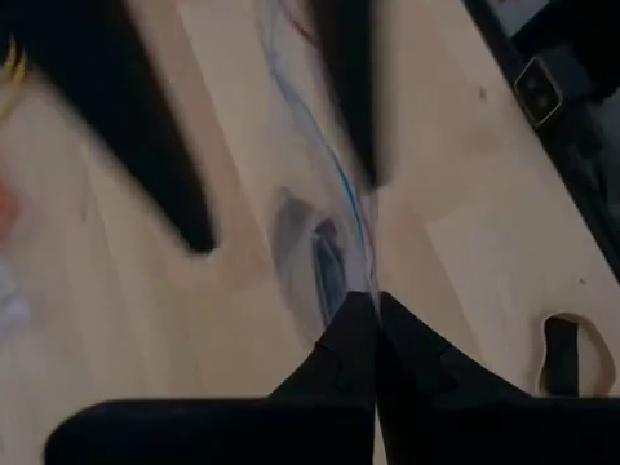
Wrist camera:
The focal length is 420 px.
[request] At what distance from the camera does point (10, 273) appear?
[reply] 38.5 cm
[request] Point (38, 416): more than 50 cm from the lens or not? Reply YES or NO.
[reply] NO
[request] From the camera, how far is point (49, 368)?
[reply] 36.2 cm
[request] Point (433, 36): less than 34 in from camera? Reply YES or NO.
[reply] YES
